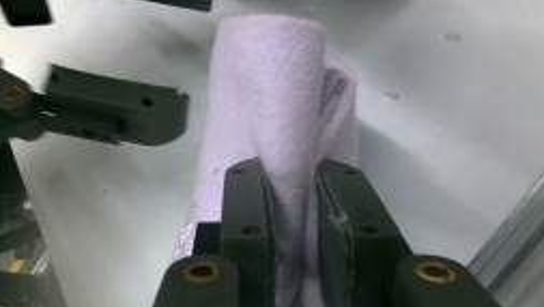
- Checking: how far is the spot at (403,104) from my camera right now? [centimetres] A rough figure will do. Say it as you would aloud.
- thirteen centimetres
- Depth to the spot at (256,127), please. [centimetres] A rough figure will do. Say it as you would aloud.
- nine centimetres
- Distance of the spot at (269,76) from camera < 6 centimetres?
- no
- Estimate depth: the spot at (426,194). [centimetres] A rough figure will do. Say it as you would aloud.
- twelve centimetres
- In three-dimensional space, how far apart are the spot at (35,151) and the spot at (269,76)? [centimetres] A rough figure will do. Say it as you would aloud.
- twenty-two centimetres
